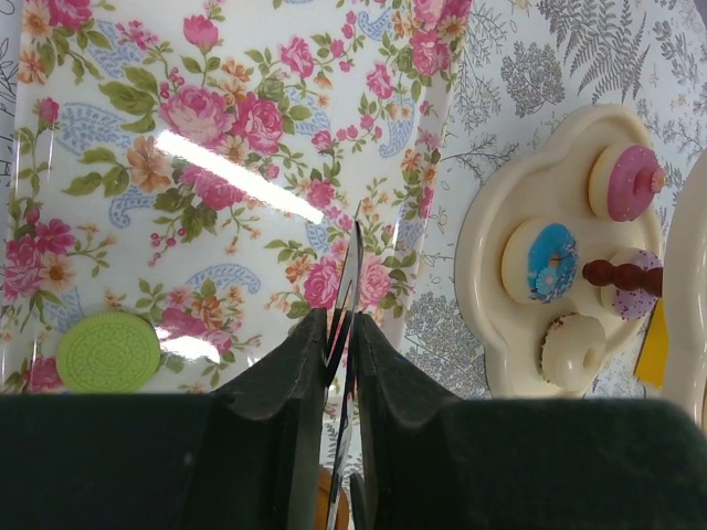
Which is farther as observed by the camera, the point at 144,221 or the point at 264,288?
the point at 264,288

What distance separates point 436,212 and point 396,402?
245mm

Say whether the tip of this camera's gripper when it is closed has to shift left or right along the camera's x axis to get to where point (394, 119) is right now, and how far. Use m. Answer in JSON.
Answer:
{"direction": "right", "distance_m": 0.032}

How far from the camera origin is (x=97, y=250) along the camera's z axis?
0.199m

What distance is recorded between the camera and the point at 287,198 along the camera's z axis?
0.240m

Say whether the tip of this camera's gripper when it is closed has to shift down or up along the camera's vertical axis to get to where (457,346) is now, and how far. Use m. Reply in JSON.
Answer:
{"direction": "down", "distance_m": 0.043}

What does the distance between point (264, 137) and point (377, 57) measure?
0.277 feet

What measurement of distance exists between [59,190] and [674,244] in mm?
295

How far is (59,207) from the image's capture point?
0.619 ft

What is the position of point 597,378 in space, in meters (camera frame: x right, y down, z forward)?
(0.273, 0.118, 0.465)

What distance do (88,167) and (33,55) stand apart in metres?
0.045

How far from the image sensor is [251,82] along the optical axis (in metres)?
0.217

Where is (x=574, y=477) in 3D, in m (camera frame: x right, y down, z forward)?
(0.016, 0.015, 0.030)

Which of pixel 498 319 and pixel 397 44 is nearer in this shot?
pixel 397 44

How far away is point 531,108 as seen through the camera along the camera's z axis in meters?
0.328

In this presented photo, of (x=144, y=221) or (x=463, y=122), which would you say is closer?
(x=144, y=221)

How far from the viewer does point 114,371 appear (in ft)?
0.678

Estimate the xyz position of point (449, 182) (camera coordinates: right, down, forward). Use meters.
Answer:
(0.072, -0.060, 0.301)

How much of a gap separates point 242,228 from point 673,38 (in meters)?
0.448

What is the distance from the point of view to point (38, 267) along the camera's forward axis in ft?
0.616

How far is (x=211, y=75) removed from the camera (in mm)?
207

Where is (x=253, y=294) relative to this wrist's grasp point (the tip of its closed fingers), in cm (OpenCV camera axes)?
(-5.0, -0.4, 9.3)

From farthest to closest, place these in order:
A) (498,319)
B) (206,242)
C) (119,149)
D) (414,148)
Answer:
1. (498,319)
2. (414,148)
3. (206,242)
4. (119,149)

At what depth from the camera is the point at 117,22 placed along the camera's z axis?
185 millimetres

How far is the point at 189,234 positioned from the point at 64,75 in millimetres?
84

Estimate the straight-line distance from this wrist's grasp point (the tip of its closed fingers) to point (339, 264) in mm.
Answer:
119

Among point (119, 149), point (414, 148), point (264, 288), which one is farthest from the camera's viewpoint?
point (414, 148)
